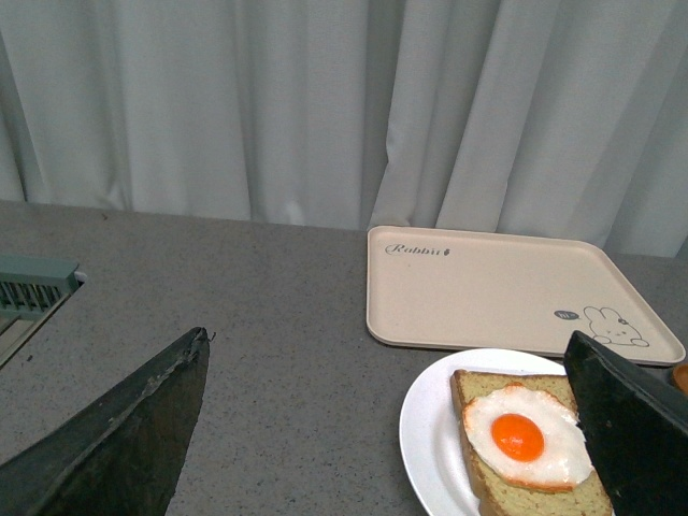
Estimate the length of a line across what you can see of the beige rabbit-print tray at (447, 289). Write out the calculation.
Actual span ≈ 38.3 cm
Edge pixels: (367, 284), (647, 304)
Span in pixels = sqrt((647 - 367)^2 + (304 - 284)^2) = 281 px
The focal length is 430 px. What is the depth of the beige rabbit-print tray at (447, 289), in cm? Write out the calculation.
Distance = focal length * actual span / span in pixels = 430 * 38.3 / 281 = 58.6 cm
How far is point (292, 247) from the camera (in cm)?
65.6
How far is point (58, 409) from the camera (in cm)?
39.3
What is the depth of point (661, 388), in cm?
7.7
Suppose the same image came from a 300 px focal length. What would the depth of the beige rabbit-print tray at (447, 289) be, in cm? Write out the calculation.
Distance = focal length * actual span / span in pixels = 300 * 38.3 / 281 = 40.9 cm
